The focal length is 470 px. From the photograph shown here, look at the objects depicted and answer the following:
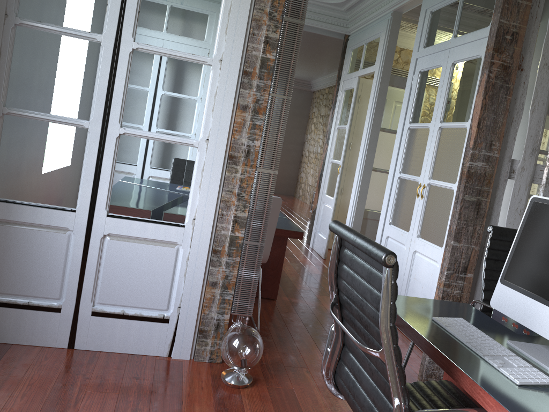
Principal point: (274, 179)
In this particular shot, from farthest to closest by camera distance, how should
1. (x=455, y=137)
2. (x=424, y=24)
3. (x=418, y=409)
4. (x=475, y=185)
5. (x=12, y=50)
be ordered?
(x=424, y=24), (x=455, y=137), (x=475, y=185), (x=12, y=50), (x=418, y=409)

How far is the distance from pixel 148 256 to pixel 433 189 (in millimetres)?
2138

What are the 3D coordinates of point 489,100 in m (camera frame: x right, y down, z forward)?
(1.19, -0.44, 2.64)

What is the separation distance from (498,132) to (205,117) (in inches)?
64.3

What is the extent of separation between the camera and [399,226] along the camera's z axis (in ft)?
13.0

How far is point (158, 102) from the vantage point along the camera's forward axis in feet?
8.01

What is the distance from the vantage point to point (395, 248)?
3949 mm

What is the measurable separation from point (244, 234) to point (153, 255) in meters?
0.49

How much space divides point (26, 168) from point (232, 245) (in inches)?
43.5

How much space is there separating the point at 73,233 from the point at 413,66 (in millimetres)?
3077

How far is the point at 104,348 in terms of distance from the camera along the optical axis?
2.50 metres

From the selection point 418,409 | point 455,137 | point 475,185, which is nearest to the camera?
point 418,409

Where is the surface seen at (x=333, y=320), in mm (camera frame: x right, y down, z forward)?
(200, 476, 1603)

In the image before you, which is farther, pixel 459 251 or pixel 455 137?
pixel 455 137

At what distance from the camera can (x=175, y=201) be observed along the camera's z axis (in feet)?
8.22

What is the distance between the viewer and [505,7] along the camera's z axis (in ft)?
8.53

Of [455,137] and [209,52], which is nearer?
[209,52]

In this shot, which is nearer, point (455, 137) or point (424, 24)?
point (455, 137)

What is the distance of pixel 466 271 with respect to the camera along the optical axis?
2724 millimetres

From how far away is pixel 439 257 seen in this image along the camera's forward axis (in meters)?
3.28

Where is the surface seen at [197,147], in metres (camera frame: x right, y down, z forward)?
(-0.40, -0.17, 2.50)

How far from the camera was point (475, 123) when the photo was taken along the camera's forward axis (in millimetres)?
2653

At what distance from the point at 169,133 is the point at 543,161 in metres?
4.77
